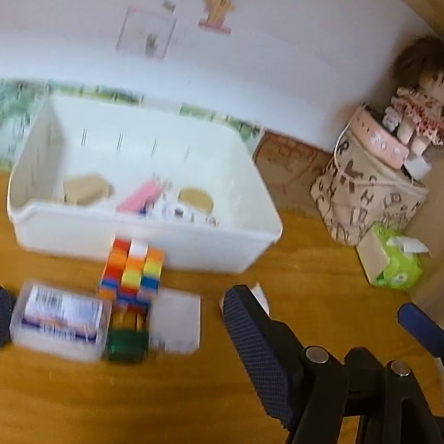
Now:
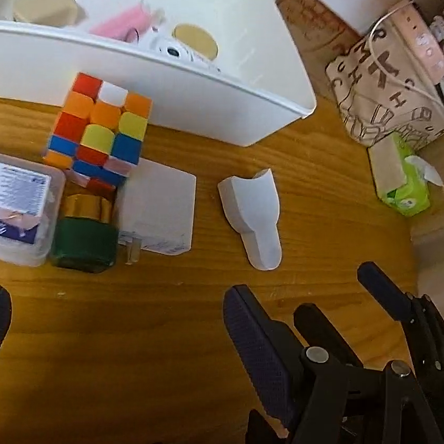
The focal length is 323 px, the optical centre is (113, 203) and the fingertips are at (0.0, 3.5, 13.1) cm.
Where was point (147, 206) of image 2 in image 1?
[167, 320]
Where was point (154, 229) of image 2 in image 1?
[173, 334]
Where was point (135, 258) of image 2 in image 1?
[161, 355]
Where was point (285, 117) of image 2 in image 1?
[262, 247]
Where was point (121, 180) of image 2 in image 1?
[148, 305]
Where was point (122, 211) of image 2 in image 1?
[151, 324]
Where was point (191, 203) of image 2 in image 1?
[198, 316]
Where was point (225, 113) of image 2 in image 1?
[219, 252]
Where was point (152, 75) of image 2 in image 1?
[164, 235]
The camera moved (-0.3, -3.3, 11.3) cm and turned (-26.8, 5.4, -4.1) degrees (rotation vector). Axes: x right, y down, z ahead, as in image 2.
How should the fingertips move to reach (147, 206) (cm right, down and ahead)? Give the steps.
Match in image 1: (167, 320)
Lens distortion: too large to triangulate
Depth: about 21.2 cm
Right of the camera = (x - centre x) * depth / focal length = (147 - 113) * 21.2 / 323 = 2.2 cm
Down from the camera = (y - centre y) * depth / focal length = (206 - 203) * 21.2 / 323 = 0.2 cm
From the fingertips = (right, down, depth) - fingertips = (2.2, 0.2, 21.2) - (0.0, 3.5, 13.1) = (2.2, -3.3, 8.1) cm
If I closed now, would that point be between the fingertips? no
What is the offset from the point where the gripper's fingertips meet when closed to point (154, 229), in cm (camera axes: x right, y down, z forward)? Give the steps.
Match in image 1: (173, 334)
Lens distortion: too large to triangulate
Depth: about 20.8 cm
Right of the camera = (x - centre x) * depth / focal length = (154 - 113) * 20.8 / 323 = 2.6 cm
Down from the camera = (y - centre y) * depth / focal length = (229 - 203) * 20.8 / 323 = 1.7 cm
From the fingertips = (right, down, depth) - fingertips = (2.6, 1.7, 20.8) - (0.0, 3.5, 13.1) = (2.6, -1.8, 7.7) cm
If I closed now, would that point be between the fingertips? no
